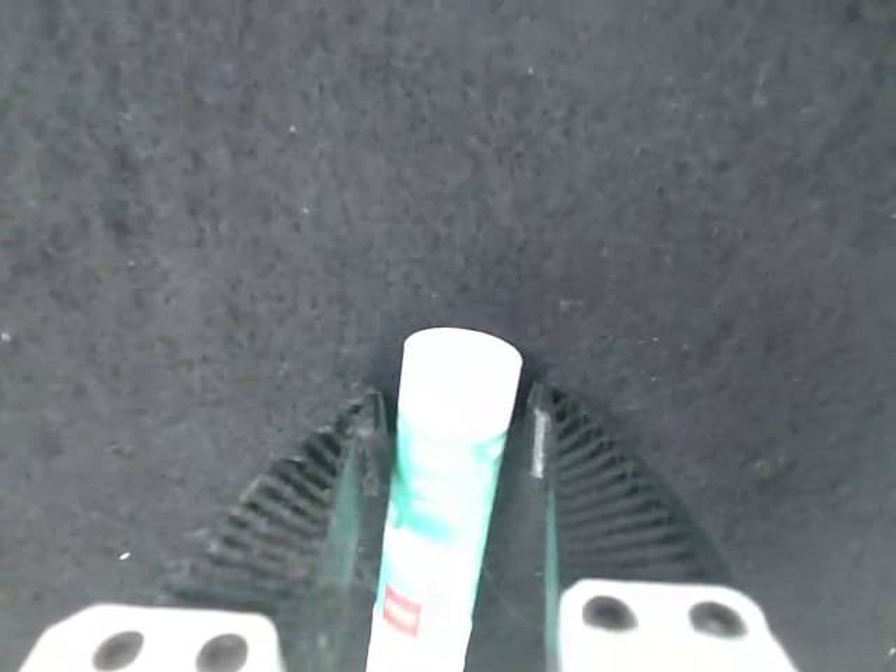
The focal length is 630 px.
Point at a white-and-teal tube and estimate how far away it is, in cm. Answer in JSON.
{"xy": [444, 461], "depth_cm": 11.7}
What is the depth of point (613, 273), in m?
0.117
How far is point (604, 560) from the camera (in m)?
0.087
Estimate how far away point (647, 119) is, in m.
0.107
